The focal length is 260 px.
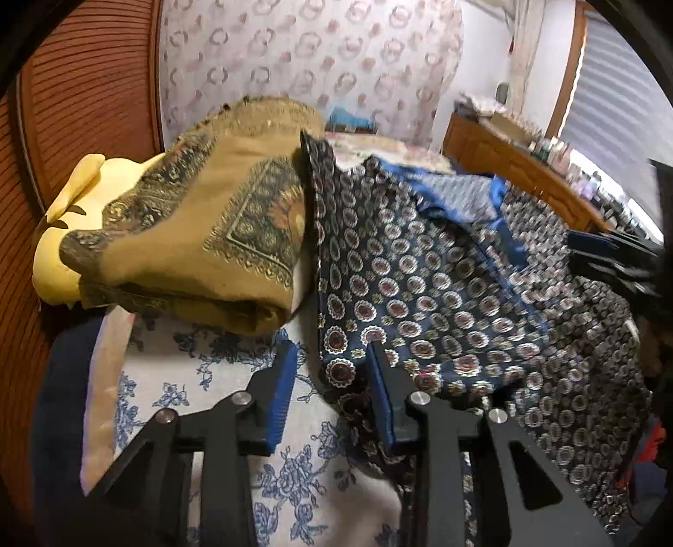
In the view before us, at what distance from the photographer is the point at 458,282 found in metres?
0.19

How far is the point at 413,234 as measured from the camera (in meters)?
0.22

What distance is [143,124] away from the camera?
68.1cm

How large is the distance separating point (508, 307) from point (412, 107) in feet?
6.95

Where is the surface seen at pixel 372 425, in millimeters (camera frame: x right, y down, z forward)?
(18, 73, 111)

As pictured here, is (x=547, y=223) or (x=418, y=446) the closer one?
(x=418, y=446)

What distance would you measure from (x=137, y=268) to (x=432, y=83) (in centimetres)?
227.6

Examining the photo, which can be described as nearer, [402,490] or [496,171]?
[402,490]

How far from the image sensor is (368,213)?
216mm

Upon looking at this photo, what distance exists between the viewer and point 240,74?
1.35 metres

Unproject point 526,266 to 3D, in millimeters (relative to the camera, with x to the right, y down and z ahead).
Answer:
(204, -9, 230)

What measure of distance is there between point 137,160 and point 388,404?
1.08 meters

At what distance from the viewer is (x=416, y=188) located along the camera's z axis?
0.29 metres

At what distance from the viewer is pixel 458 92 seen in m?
1.66

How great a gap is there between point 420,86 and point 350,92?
0.57 meters

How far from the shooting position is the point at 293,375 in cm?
10.4

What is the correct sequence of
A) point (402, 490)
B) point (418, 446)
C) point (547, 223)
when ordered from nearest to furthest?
point (418, 446) < point (402, 490) < point (547, 223)

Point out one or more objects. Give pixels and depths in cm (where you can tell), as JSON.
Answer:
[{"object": "folded tan patterned blanket", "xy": [199, 240], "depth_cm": 11.4}, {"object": "yellow plush toy", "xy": [54, 265]}, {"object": "wooden dresser", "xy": [519, 172], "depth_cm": 128.3}]
